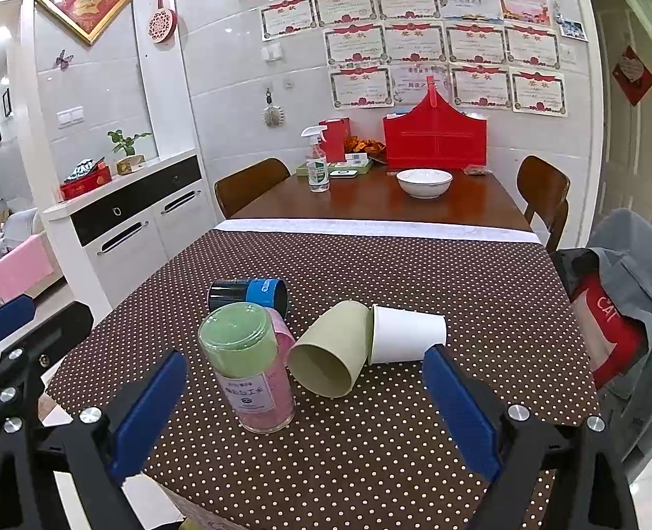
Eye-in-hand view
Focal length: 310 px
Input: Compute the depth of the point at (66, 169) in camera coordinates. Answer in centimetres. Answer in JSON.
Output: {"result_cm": 110.9}
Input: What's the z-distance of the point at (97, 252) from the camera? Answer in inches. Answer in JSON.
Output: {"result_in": 42.6}
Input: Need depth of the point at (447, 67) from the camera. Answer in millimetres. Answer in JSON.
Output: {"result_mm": 1081}
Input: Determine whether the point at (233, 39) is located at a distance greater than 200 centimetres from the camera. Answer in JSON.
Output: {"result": false}
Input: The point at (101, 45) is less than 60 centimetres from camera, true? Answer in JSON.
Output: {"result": false}
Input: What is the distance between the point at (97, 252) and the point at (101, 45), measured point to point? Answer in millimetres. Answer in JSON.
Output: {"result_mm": 1252}
